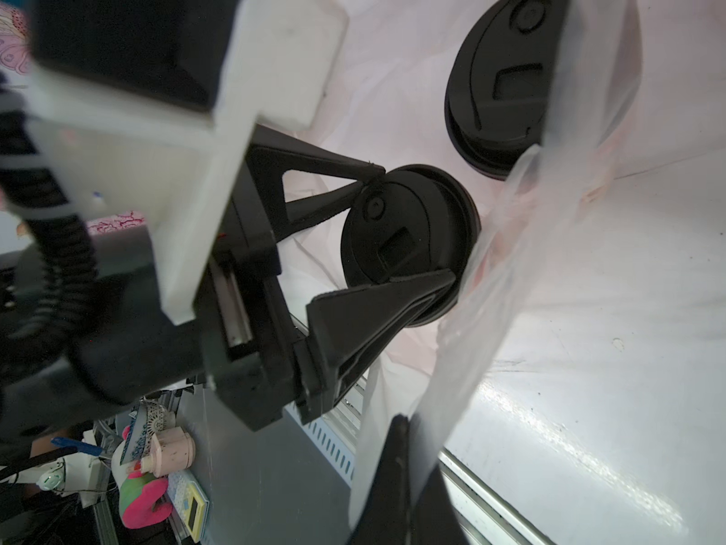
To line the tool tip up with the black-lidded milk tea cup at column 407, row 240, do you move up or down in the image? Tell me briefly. Up.
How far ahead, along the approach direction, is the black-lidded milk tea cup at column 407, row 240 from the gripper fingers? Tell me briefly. 8.6 centimetres more.
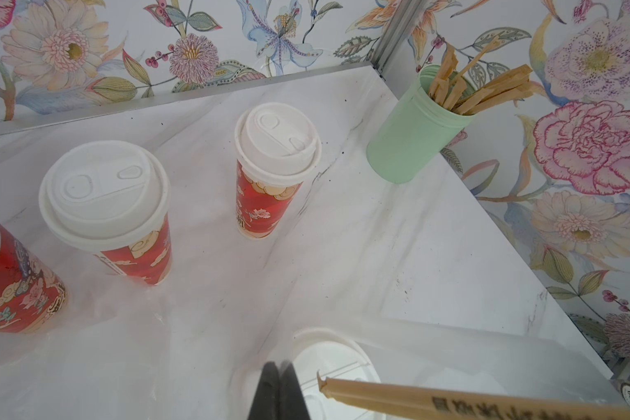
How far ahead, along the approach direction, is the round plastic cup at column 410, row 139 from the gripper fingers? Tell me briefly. 37.9 centimetres more.
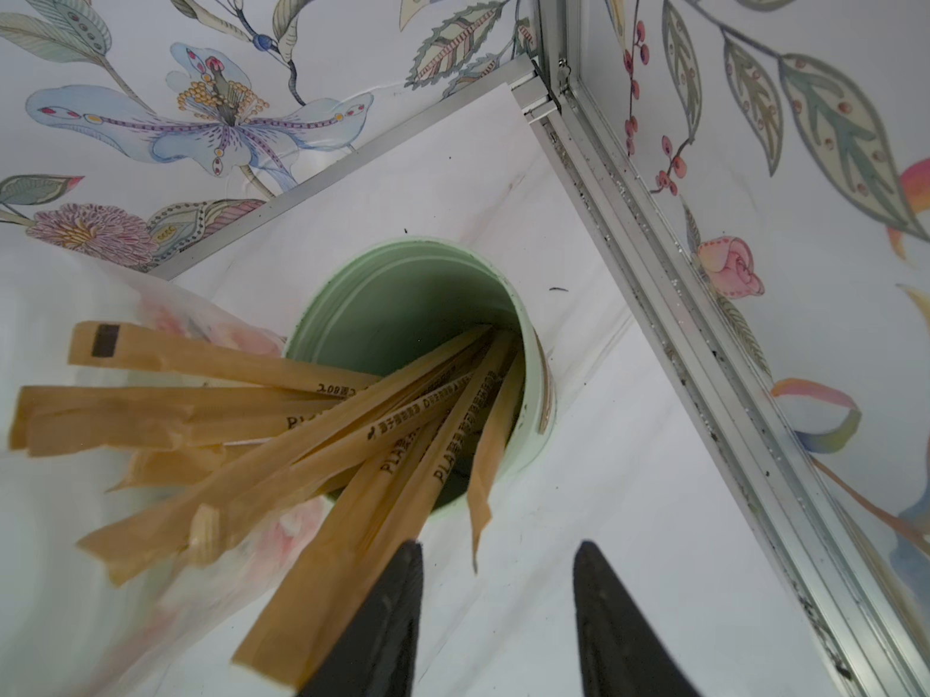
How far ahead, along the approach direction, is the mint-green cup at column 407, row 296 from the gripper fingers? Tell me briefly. 13.2 centimetres more.
